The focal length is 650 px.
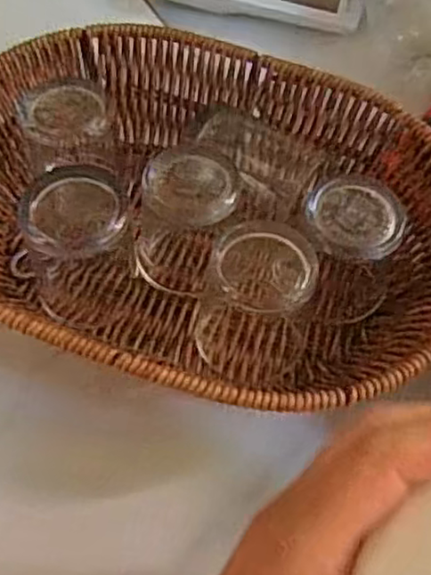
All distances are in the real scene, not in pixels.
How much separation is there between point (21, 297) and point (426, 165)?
220 millimetres

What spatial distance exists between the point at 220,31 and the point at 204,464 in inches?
13.01

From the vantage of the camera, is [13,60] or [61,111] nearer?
[61,111]

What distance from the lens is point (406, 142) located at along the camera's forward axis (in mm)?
349

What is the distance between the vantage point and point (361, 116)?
363mm

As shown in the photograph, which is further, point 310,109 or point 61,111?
point 310,109

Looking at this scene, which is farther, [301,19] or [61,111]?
[301,19]

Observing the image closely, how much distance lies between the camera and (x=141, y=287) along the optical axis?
347 millimetres

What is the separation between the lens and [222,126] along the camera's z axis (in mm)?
384

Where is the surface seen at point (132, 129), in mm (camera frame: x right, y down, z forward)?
(-51, -95, 400)

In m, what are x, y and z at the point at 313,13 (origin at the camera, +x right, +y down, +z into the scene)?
(0.072, -0.199, 0.488)

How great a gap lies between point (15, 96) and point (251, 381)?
0.666ft

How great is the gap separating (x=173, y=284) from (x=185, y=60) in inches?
5.19

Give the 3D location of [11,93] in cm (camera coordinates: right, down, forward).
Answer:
(-11.2, -10.5, 36.2)

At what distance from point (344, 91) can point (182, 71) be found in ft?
0.306

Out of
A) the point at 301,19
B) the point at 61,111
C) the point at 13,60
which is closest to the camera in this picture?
the point at 61,111

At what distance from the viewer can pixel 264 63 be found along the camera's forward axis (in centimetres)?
37.1

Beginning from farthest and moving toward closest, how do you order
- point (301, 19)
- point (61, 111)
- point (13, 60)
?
point (301, 19), point (13, 60), point (61, 111)

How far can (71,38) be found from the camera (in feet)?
1.226

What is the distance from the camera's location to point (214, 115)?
383 mm

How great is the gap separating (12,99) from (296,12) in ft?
0.761

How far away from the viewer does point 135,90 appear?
39.0cm

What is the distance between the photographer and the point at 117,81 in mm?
388
